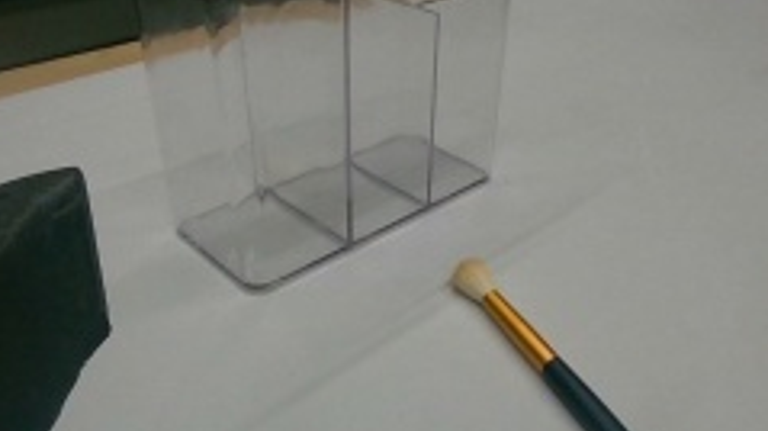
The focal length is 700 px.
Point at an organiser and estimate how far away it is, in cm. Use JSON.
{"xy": [322, 36], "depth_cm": 21.1}
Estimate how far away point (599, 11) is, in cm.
54.2
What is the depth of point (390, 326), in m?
0.23
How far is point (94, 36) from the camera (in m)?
1.72
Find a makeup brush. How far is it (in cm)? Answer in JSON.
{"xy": [473, 278], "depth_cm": 23.6}
